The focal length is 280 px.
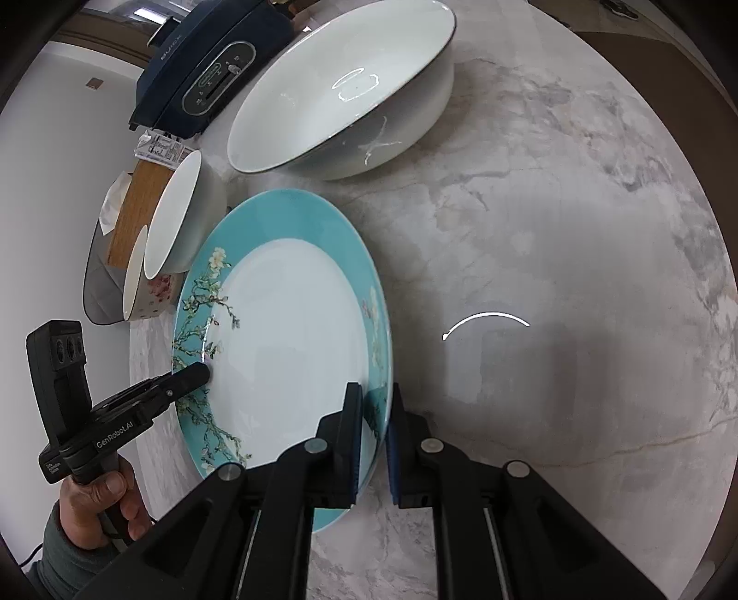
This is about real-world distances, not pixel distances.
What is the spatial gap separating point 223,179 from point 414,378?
0.28 m

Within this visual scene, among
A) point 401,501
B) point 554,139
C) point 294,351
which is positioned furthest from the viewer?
point 294,351

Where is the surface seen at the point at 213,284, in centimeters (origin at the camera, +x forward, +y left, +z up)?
(19.2, 11.9, 2.8)

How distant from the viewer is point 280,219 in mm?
156

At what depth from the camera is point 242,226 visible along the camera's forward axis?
0.555 feet

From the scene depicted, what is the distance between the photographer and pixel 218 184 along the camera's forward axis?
0.18 metres

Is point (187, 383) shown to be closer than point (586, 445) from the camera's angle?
No

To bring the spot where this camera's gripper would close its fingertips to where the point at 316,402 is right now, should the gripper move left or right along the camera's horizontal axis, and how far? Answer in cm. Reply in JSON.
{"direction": "left", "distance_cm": 2.9}

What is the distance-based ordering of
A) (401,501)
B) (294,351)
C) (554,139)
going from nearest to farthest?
(401,501)
(554,139)
(294,351)

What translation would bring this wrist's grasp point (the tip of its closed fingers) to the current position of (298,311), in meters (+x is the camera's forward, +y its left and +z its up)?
(0.027, 0.041, 0.042)

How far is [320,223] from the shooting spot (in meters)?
0.14

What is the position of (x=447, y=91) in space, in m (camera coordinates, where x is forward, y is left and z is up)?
(0.097, -0.037, 0.108)

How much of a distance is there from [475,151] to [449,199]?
0.104ft

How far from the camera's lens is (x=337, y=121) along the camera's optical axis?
169 mm

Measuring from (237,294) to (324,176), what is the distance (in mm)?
110

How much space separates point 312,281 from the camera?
0.15 metres

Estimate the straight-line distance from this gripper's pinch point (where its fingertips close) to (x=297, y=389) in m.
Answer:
0.05

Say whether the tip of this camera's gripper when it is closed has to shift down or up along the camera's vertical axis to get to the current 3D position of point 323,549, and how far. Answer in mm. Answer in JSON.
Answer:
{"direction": "down", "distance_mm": 110}

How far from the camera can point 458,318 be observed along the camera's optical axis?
0.376 feet

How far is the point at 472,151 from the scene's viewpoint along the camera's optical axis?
117mm

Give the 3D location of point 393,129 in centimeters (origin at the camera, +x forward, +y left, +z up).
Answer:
(9.7, -1.0, 7.9)

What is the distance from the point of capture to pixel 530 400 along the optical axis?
3.74 inches

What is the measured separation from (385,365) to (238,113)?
0.19 meters

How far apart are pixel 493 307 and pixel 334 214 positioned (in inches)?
3.15

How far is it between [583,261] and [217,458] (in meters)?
0.24

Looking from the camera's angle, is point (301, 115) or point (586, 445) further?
point (301, 115)
